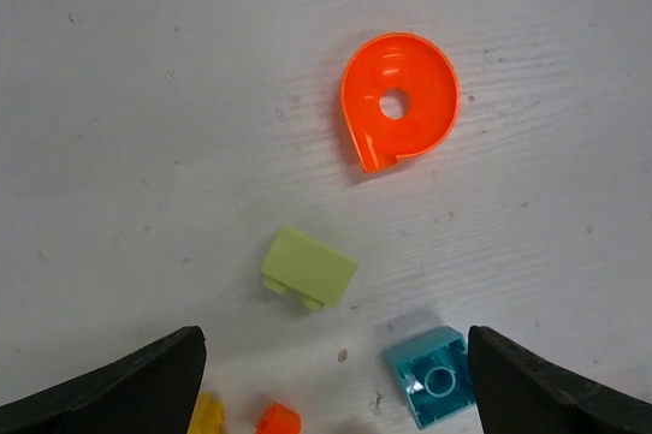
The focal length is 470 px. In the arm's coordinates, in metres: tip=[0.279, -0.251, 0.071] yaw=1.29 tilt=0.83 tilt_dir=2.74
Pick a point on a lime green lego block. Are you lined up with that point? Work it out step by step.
Lime green lego block: at (301, 263)
Going straight down, the gripper lands at: (321, 314)
Gap right in the image: about -0.009 m
Gap up in the image: about 0.023 m
Image right, in the arm's axes = (cos(yaw), sin(yaw)) = (cos(1.29), sin(1.29)) = (0.277, 0.961)
Image up, in the arm's axes = (-sin(yaw), cos(yaw)) = (-0.961, 0.277)
Move = gap right * image right + gap up * image up = -0.009 * (0.277, 0.961) + 0.023 * (-0.961, 0.277) = (-0.025, -0.002) m
Target = tip + move = (0.279, -0.251) + (-0.025, -0.002) = (0.254, -0.253) m
Length of the move = sqrt((-0.025)^2 + (-0.002)^2) = 0.025 m
Lined up (within 0.02 m)? 0.025 >= 0.02, so no
